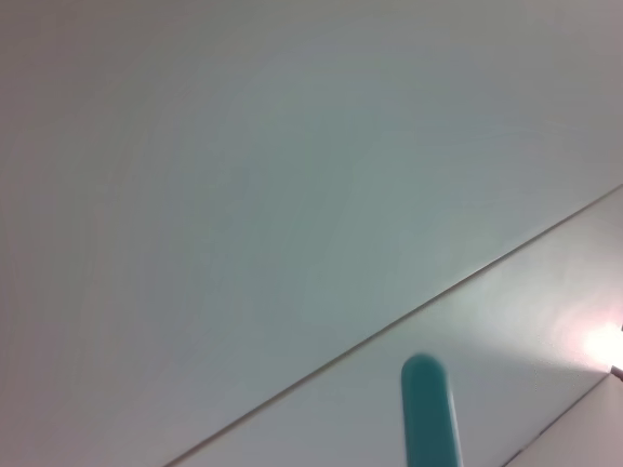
In camera coordinates, the spot at 530,154 has a depth of 67 cm.
In camera coordinates, the spot at 315,428 has a depth of 61 cm.
In camera coordinates, the spot at 227,386 has a depth of 52 cm.
In camera coordinates, the spot at 437,31 has a depth of 52 cm.
In camera coordinates, the spot at 291,342 has a depth of 55 cm.
In camera coordinates, the spot at 260,403 has a depth of 55 cm.
The estimated distance from the spot at 530,154 to the spot at 291,342 is 31 cm.
